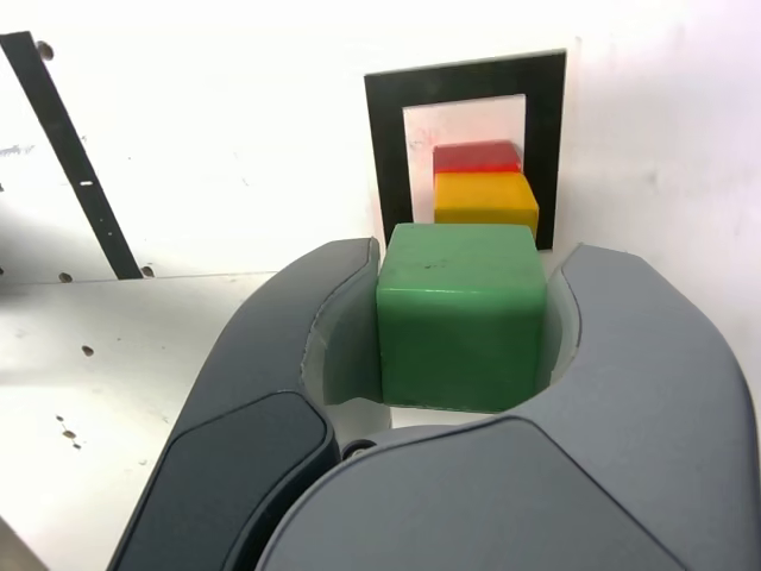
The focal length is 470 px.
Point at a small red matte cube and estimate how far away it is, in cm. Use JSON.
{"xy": [484, 155], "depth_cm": 22.7}
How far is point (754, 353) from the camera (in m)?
0.292
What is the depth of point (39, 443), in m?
0.430
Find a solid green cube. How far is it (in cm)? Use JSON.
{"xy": [460, 292], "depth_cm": 10.3}
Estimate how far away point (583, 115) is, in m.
0.231
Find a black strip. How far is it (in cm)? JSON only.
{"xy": [19, 48], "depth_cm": 24.3}
